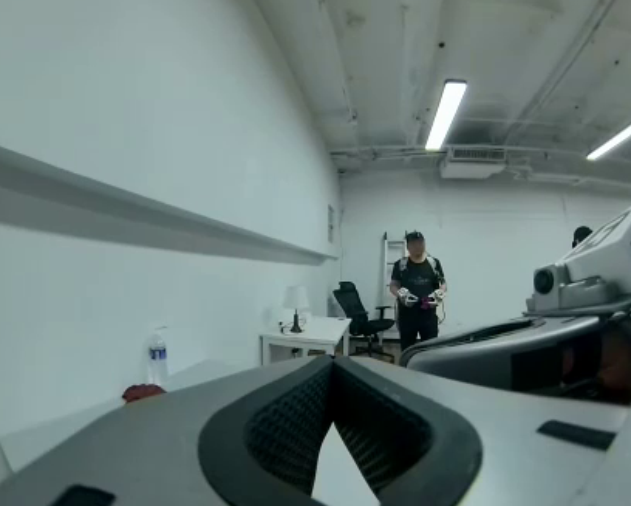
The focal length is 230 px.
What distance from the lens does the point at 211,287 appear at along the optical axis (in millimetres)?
1194

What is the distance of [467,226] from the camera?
3.65 m

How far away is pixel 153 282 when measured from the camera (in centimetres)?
84.0

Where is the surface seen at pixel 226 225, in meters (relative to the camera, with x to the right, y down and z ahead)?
(-0.448, -0.139, 1.132)

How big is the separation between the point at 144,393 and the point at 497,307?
15.276 feet

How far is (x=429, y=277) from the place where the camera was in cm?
206.9

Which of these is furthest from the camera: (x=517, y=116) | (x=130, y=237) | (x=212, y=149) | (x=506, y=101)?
(x=517, y=116)

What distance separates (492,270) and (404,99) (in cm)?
316.4

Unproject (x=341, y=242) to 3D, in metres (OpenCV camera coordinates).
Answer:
(0.464, -0.197, 4.203)

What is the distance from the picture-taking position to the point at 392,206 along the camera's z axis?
13.198 ft

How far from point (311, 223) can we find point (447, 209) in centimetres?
276.2

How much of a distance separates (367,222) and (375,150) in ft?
4.26

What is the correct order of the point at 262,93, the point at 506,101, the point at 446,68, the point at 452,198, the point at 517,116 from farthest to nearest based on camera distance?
the point at 452,198 > the point at 517,116 > the point at 506,101 > the point at 446,68 > the point at 262,93

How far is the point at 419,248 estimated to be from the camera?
6.965ft

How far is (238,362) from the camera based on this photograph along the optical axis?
141.7 cm

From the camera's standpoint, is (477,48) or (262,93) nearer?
(262,93)

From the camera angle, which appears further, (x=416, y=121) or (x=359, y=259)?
(x=359, y=259)

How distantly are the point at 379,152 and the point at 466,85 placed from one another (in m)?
2.01

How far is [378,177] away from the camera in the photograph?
4.14 metres

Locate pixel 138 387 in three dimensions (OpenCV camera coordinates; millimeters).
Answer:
(-677, 517, 706)

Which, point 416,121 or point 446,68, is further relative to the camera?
point 416,121

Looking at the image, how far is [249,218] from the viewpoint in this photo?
1276 mm

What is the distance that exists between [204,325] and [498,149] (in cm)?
424.8
